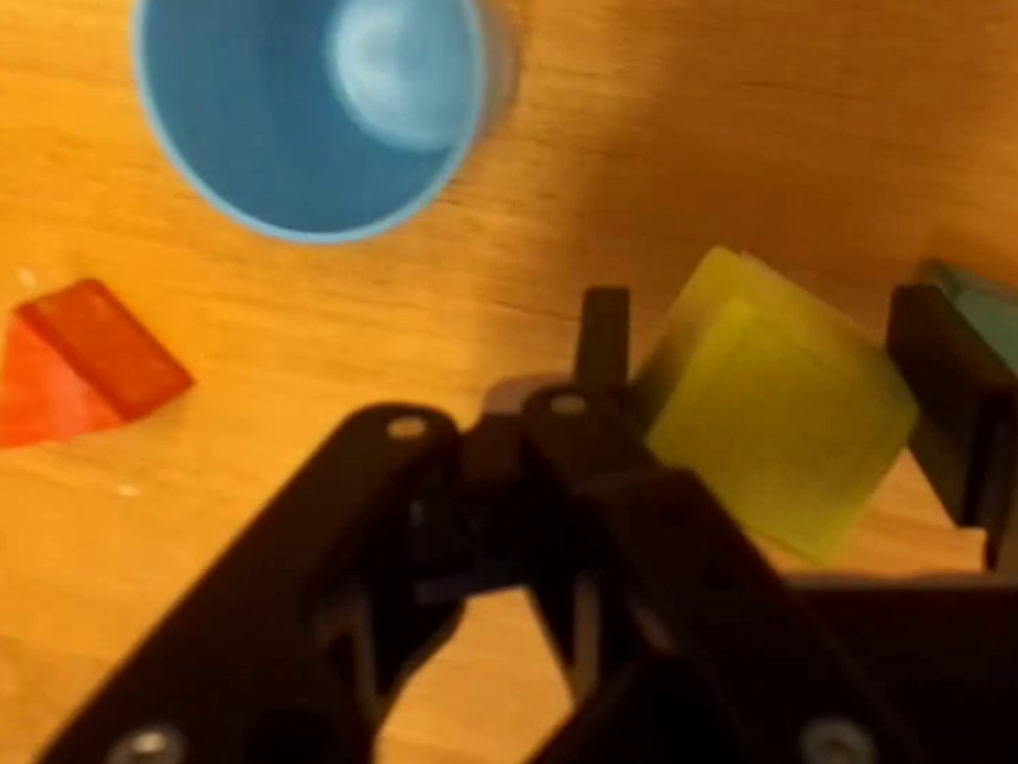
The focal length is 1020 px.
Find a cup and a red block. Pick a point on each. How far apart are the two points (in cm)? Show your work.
Cup: pixel (323, 34), depth ~ 29.0 cm
Red block: pixel (88, 377), depth ~ 29.8 cm
Gap across the image ~ 12.1 cm
Depth gap = 29.8 - 29.0 = 0.8 cm
Straight-line distance = sqrt(gap across the image**2 + depth gap**2) = sqrt(12.1**2 + 0.8**2) = 12.1 cm
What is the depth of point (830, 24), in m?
0.282
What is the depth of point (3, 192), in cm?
33.3
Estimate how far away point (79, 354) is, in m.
0.302
